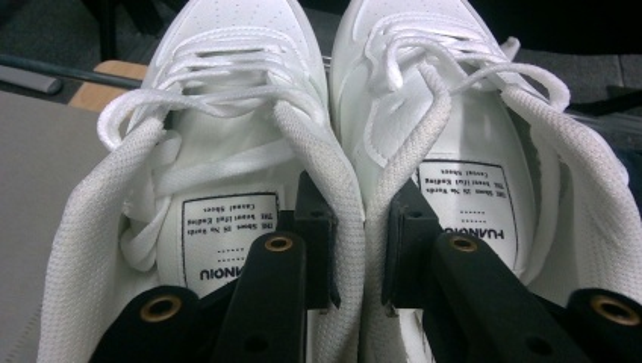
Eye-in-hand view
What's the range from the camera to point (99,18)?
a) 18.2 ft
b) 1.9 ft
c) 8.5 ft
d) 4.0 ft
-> d
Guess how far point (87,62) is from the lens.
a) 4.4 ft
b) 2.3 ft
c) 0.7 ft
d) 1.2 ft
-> a
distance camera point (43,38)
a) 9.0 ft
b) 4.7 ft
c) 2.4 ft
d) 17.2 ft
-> b
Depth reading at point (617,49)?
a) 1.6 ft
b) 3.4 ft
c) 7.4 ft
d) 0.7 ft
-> b
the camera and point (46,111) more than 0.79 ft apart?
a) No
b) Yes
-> b
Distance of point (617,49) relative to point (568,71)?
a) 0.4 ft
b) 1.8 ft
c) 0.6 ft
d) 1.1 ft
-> c
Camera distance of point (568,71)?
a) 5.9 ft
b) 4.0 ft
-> b
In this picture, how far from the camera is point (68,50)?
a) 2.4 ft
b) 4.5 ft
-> b
